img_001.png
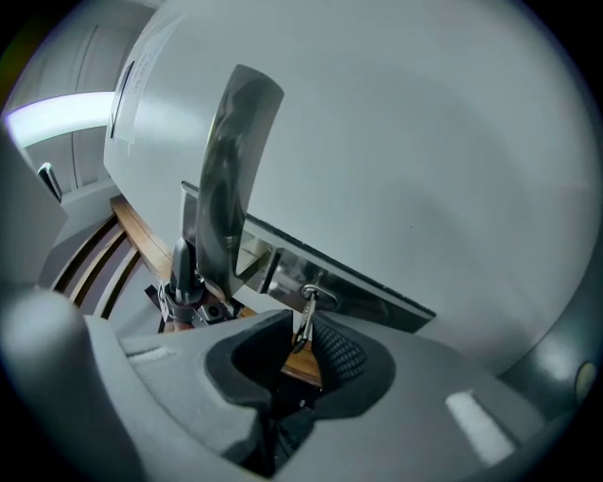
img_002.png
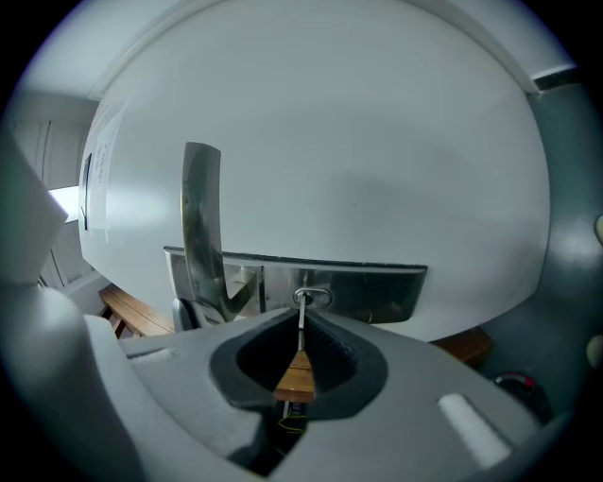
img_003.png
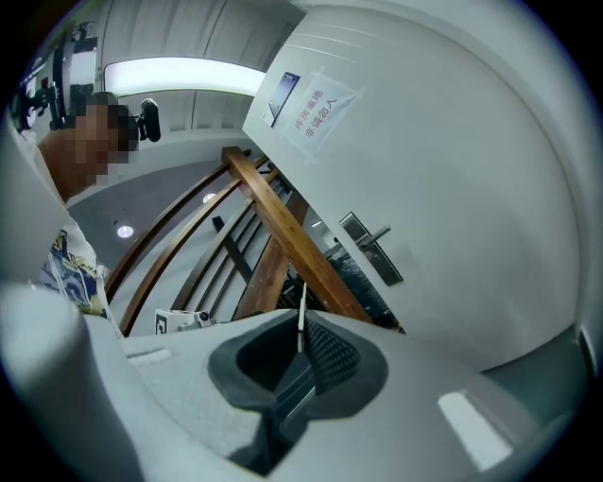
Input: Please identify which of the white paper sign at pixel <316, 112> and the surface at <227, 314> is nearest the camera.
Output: The white paper sign at pixel <316, 112>.
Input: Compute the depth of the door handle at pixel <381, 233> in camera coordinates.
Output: 0.417 m.
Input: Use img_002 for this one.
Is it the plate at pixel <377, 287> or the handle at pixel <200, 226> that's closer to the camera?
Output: The handle.
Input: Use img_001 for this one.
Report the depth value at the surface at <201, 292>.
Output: 0.191 m.
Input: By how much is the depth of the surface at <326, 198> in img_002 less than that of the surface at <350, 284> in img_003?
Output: 1.061 m.
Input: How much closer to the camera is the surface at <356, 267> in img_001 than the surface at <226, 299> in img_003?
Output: 1.550 m.
